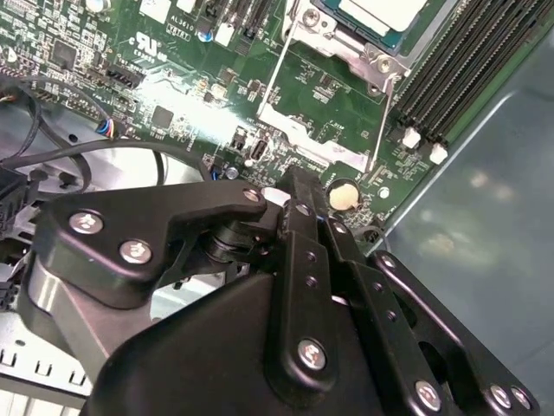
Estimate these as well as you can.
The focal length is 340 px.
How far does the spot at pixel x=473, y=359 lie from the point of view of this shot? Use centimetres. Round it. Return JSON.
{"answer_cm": 9}

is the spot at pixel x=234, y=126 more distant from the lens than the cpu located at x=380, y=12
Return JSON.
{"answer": true}

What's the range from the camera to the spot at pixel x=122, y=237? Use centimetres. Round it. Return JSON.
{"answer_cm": 7}

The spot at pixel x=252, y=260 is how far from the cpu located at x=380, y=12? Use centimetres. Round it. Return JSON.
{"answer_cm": 14}

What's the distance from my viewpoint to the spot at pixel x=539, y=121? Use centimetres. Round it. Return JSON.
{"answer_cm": 17}

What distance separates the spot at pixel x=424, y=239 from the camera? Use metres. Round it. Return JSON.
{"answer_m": 0.20}

